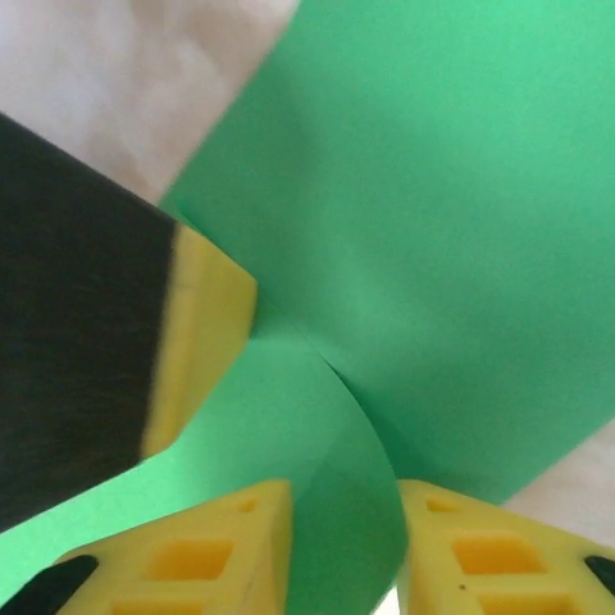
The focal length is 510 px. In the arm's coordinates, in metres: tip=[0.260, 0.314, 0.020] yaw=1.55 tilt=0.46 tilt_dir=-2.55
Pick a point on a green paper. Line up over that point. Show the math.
Green paper: pixel (281, 419)
Going straight down, the gripper lands at: (350, 491)
Offset right in the picture ≈ -0.016 m
Offset up in the picture ≈ 0.012 m
Picture right, in the arm's axes = (cos(yaw), sin(yaw)) = (cos(1.55), sin(1.55)) = (0.021, 1.000)
Picture up, in the arm's axes = (-sin(yaw), cos(yaw)) = (-1.000, 0.021)
Move = offset right · picture right + offset up · picture up = -0.016 · (0.021, 1.000) + 0.012 · (-1.000, 0.021) = (-0.012, -0.016) m
Target = tip + move = (0.260, 0.314) + (-0.012, -0.016) = (0.248, 0.298) m
Length of the move = √((-0.012)² + (-0.016)²) = 0.02000 m
Lined up already (within 0.02 m)? 0.02000 ≥ 0.02, so no
